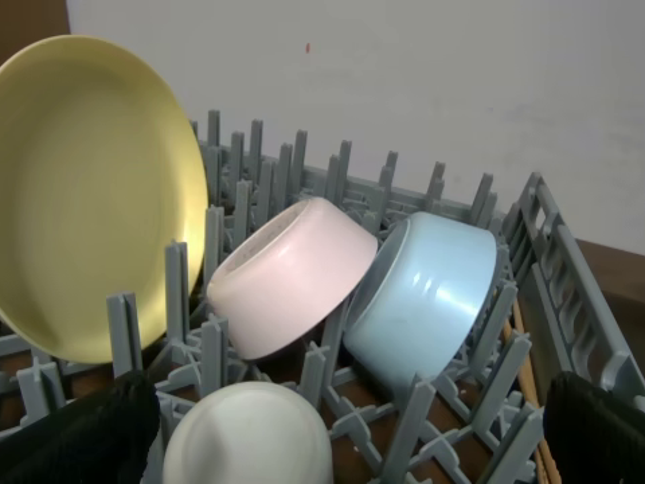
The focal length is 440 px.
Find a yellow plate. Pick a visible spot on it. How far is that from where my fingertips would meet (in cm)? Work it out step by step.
Where the fingertips would meet: at (341, 396), depth: about 9.5 cm
Yellow plate: at (75, 174), depth: about 24.9 cm
Forward = object depth - fingertip depth = 24.9 - 9.5 = 15.4 cm
Right of the fingertips: about -15.4 cm
Down from the fingertips: about -7.3 cm
Straight-line distance = sqrt(forward^2 + right^2 + down^2) = sqrt(15.4^2 + (-15.4)^2 + (-7.3)^2) = 23.0 cm
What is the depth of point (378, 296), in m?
0.240
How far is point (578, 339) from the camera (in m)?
0.281
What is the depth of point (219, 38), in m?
0.579
